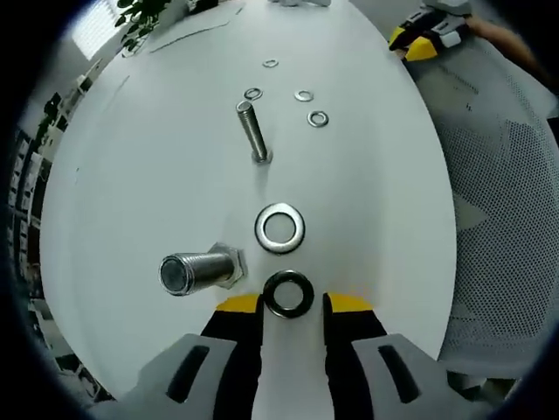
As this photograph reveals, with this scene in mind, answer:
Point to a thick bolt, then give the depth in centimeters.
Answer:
(196,270), 7.3 centimeters

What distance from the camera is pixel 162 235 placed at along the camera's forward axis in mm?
138

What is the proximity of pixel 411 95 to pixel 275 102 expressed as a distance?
6.93 inches

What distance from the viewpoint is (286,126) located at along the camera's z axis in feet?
0.505

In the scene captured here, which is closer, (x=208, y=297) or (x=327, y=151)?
(x=208, y=297)

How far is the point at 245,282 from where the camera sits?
5.08 inches

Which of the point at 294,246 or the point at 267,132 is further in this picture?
the point at 267,132

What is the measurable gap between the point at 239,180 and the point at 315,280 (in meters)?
0.098

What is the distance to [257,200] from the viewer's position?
14.1cm

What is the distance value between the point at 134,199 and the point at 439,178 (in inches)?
12.60

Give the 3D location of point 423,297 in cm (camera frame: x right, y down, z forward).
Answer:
(11.9, 7.6, 12.0)

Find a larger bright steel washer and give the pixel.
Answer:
(280, 227)

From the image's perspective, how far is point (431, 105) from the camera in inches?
6.32

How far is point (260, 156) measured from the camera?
13.5cm

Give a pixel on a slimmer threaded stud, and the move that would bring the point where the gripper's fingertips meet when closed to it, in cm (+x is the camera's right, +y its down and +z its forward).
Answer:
(251, 131), offset (-2.1, -10.0, -2.0)

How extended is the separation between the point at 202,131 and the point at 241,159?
0.196 feet

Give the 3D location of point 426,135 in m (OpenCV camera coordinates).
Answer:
(0.152, -0.087, 0.150)

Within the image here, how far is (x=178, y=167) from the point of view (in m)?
0.150

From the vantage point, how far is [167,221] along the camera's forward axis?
0.459 ft

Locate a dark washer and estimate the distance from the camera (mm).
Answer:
(290, 294), 127 mm

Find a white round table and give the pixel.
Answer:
(130, 176)
